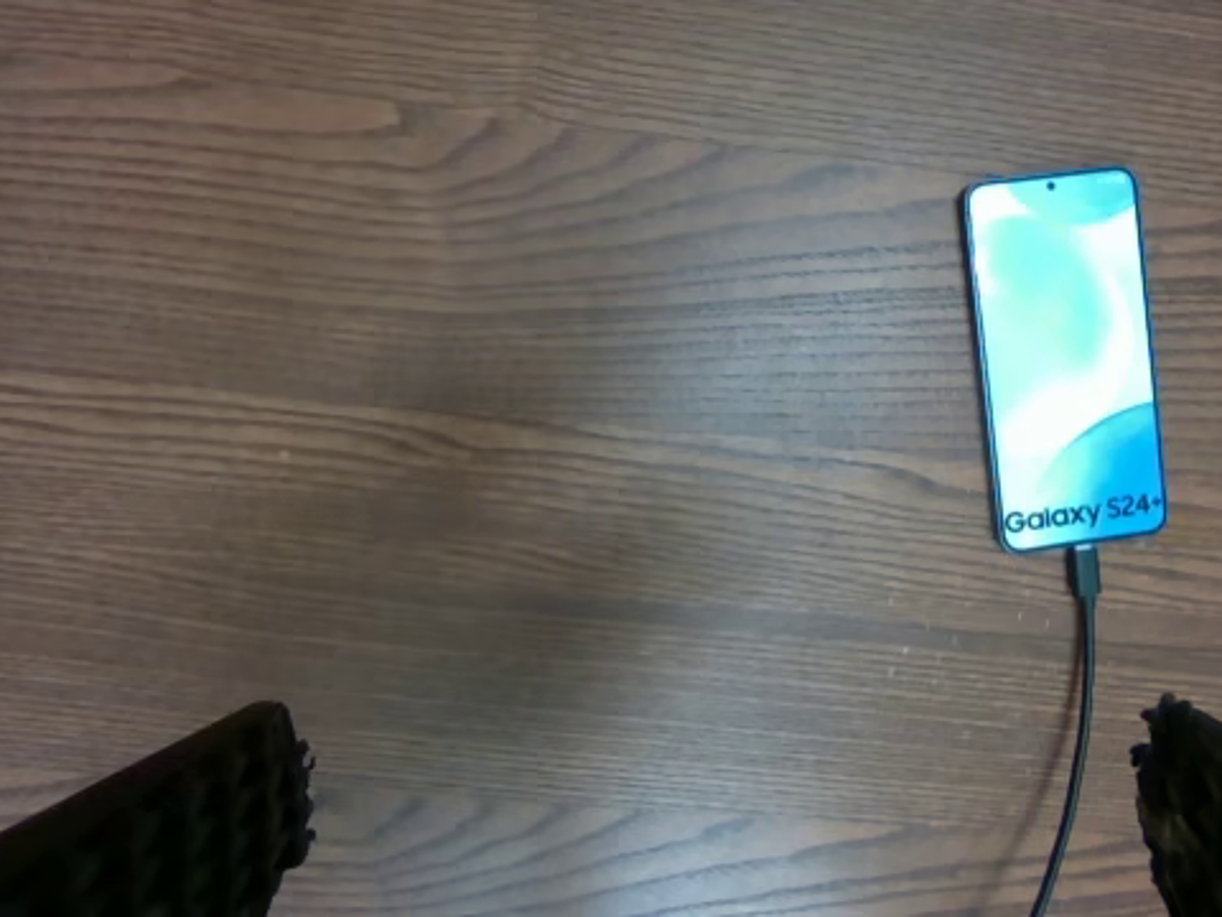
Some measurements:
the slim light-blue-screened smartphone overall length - 6in
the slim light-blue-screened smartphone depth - 14in
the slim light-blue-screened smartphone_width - 3in
